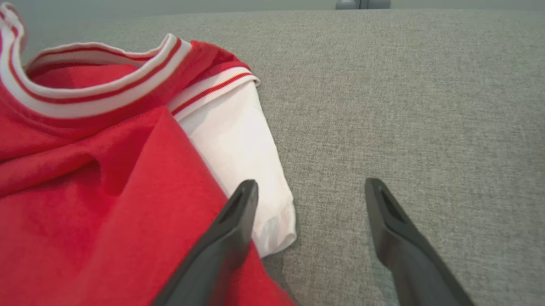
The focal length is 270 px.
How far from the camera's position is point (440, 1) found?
42.7cm

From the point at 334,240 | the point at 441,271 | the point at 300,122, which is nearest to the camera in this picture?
the point at 441,271

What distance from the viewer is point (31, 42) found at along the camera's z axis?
0.975ft

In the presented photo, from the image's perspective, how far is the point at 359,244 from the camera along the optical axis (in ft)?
0.35

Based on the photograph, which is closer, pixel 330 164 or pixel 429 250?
pixel 429 250

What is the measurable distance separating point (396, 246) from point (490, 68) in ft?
0.46

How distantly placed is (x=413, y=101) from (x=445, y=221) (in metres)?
0.07

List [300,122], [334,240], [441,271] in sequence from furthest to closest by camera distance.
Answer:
[300,122]
[334,240]
[441,271]

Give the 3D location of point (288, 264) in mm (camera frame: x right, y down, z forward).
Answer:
(6, 45, 107)

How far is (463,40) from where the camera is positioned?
0.17 m

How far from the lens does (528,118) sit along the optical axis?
0.12 meters

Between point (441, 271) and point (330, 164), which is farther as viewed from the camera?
point (330, 164)

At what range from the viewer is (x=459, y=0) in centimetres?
41.7

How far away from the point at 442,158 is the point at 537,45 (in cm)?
11.8

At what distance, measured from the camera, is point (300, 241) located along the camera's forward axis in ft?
0.36

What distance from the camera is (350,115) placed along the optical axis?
5.74 inches

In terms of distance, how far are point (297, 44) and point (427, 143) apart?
117 mm

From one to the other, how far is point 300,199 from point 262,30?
6.02 inches

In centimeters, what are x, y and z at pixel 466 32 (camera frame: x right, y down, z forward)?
(13.2, -8.3, 17.2)

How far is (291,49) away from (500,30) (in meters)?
0.14

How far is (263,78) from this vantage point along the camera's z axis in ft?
0.59

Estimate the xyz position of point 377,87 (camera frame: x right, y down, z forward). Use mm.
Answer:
(62, -38, 155)
